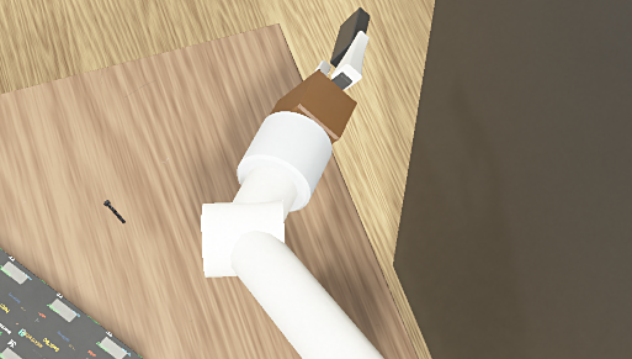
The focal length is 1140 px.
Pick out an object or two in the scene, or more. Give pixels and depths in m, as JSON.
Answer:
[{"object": "block", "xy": [349, 35], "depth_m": 1.212}]

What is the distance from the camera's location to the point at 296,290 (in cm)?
94.2

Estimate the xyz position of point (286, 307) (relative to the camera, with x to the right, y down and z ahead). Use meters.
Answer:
(-0.024, 0.105, 0.936)

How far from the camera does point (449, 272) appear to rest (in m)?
1.749

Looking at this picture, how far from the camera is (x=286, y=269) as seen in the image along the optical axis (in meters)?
0.963

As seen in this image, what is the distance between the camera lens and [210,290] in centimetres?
119.1

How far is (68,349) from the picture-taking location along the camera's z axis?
1101mm

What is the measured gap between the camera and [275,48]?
4.440 ft

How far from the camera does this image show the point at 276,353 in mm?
1156

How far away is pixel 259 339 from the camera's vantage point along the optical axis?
116.3 cm
